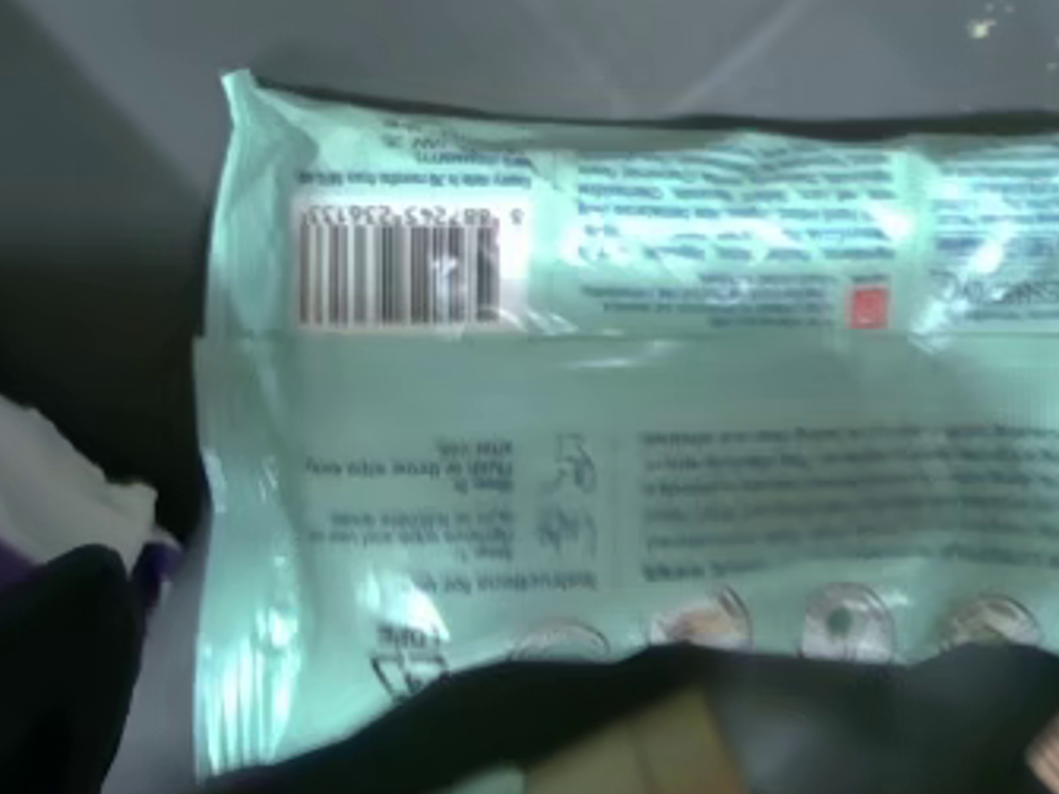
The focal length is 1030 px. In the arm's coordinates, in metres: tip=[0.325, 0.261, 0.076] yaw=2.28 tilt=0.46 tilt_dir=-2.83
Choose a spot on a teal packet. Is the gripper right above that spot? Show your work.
Teal packet: at (741, 428)
Going straight down, the gripper lands at: (583, 472)
Gap right in the picture ≈ 0.023 m
Gap up in the picture ≈ 0.005 m
Picture right, in the arm's axes = (cos(yaw), sin(yaw)) = (cos(2.28), sin(2.28)) = (-0.651, 0.759)
Picture up, in the arm's axes = (-sin(yaw), cos(yaw)) = (-0.759, -0.651)
Move = gap right × picture right + gap up × picture up = 0.023 × (-0.651, 0.759) + 0.005 × (-0.759, -0.651) = (-0.019, 0.014) m
Target = tip + move = (0.325, 0.261) + (-0.019, 0.014) = (0.306, 0.275) m
Distance to move = √((-0.019)² + 0.014²) = 0.024 m
Lined up (within 0.02 m)? 0.024 ≥ 0.02, so no
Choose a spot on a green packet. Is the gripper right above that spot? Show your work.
Green packet: at (785, 488)
Going straight down, the gripper lands at: (583, 472)
Gap right in the picture ≈ 0.030 m
Gap up in the picture ≈ -0.003 m
Picture right, in the arm's axes = (cos(yaw), sin(yaw)) = (cos(2.28), sin(2.28)) = (-0.651, 0.759)
Picture up, in the arm's axes = (-sin(yaw), cos(yaw)) = (-0.759, -0.651)
Move = gap right × picture right + gap up × picture up = 0.030 × (-0.651, 0.759) + (-0.003) × (-0.759, -0.651) = (-0.017, 0.025) m
Target = tip + move = (0.325, 0.261) + (-0.017, 0.025) = (0.308, 0.286) m
Distance to move = √((-0.017)² + 0.025²) = 0.030 m
Lined up (within 0.02 m)? 0.030 ≥ 0.02, so no
